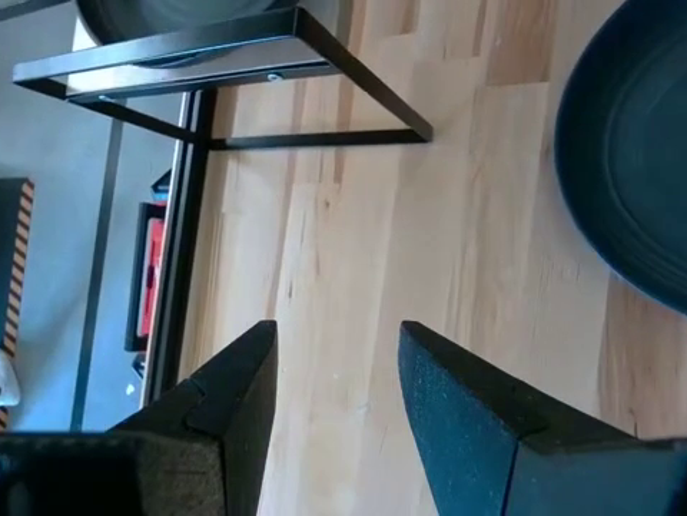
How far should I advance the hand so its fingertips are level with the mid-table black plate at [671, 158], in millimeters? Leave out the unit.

153

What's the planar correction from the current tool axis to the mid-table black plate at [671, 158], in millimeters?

187 right; 24 up

